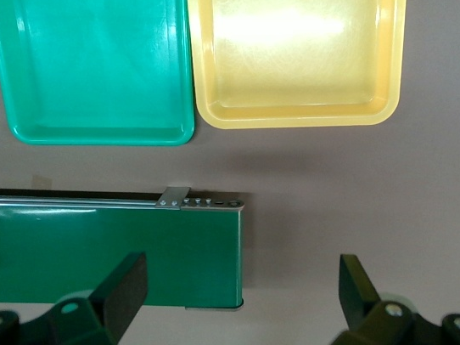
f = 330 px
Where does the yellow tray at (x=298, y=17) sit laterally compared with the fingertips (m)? 0.053 right
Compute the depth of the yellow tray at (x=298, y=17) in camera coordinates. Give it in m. 0.427
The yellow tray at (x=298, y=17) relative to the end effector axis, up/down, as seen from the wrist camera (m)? 0.191 up
